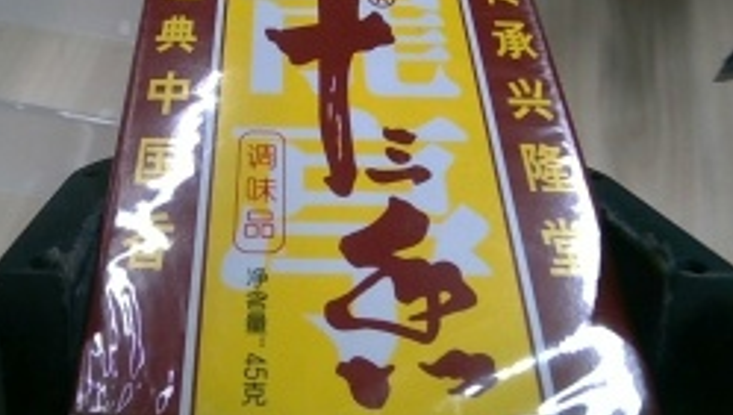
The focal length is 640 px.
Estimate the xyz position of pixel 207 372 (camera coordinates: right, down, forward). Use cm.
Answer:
(-1.5, 1.6, 6.1)

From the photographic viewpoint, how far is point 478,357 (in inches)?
2.59

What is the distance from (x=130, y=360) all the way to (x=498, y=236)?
0.041m

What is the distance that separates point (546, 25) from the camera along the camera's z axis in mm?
292

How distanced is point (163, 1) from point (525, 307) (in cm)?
6.1

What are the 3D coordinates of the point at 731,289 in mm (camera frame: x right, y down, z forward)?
(36, 8, 71)

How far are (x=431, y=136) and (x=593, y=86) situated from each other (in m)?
0.223

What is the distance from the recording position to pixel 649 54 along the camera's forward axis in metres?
0.293

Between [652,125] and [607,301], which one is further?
[652,125]

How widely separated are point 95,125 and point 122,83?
0.084 metres

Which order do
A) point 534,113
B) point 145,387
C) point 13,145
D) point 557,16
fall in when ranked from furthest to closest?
point 557,16 > point 13,145 > point 534,113 > point 145,387

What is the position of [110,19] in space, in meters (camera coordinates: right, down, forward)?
(-0.101, -0.074, 0.237)

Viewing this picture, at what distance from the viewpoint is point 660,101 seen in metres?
0.282

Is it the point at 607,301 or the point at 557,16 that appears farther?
the point at 557,16

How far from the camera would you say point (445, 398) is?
0.063 metres

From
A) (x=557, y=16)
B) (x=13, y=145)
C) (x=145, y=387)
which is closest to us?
(x=145, y=387)

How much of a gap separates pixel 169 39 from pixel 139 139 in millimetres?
17

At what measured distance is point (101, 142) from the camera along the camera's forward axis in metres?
0.171

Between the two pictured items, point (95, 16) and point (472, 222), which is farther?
point (95, 16)

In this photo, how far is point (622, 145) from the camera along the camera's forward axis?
10.52 inches

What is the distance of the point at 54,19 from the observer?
238 millimetres

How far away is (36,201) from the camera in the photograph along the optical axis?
21.2 centimetres

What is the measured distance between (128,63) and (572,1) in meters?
0.201
